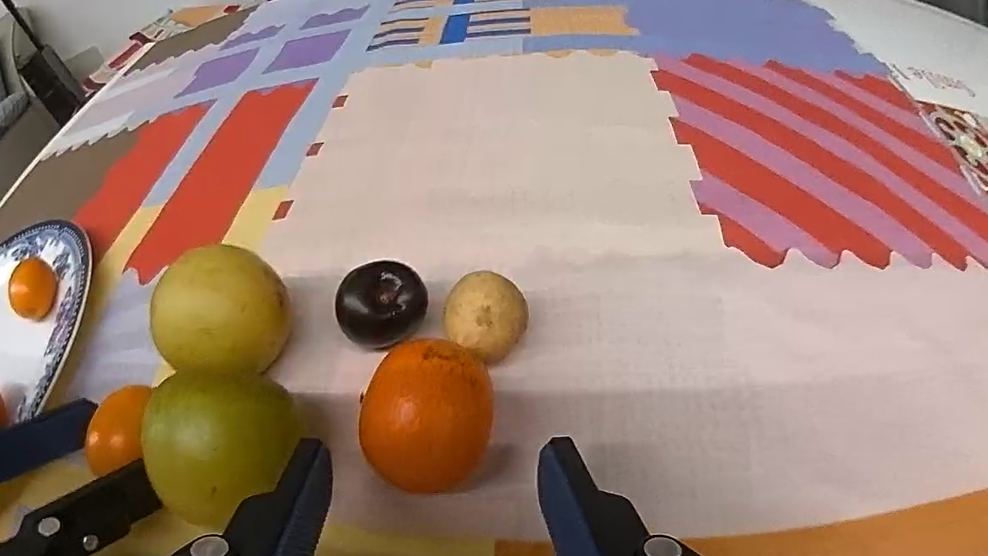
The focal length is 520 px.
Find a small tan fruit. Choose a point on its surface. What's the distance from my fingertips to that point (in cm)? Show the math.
Where the fingertips would meet: pixel (439, 454), depth ≈ 12.9 cm
Small tan fruit: pixel (485, 305), depth ≈ 14.7 cm
Ahead = object depth − fingertip depth = 14.7 − 12.9 = 1.8 cm
Right of the fingertips ≈ 1.3 cm
Down from the fingertips ≈ -3.8 cm
Distance = √(ahead² + right² + down²) = √(1.8² + 1.3² + (-3.8)²) = 4.4 cm
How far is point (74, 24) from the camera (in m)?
1.34
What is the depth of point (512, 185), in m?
0.22
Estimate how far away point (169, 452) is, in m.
0.12
